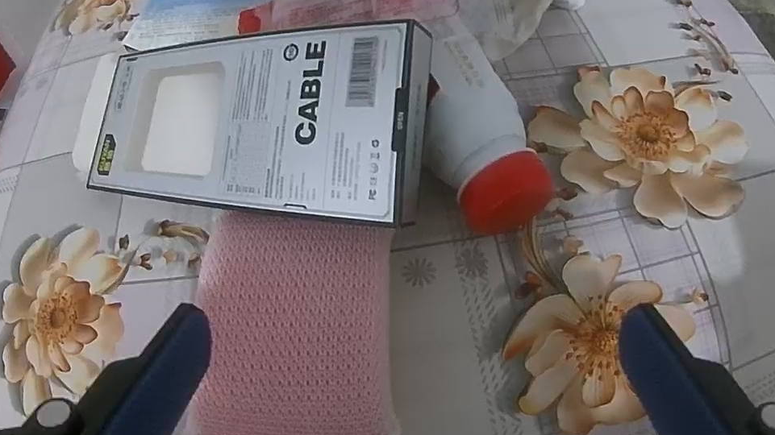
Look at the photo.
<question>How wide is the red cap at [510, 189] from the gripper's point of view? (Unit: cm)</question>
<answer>Best guess: 4.1 centimetres.</answer>
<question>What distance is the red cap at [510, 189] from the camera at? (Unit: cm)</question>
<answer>The depth is 19.8 centimetres.</answer>
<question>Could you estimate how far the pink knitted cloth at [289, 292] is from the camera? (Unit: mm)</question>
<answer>189 millimetres from the camera.</answer>
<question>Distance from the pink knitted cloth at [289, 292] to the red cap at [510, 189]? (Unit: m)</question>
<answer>I get 0.097 metres.</answer>
